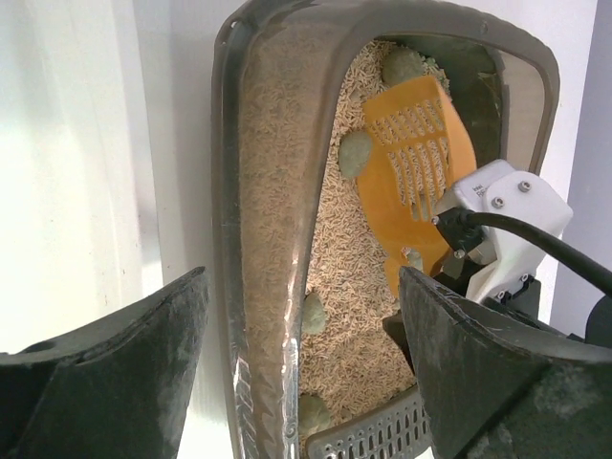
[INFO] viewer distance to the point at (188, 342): 121 mm.
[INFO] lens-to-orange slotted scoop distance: 247 mm.
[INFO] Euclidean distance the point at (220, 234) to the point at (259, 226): 23 mm.
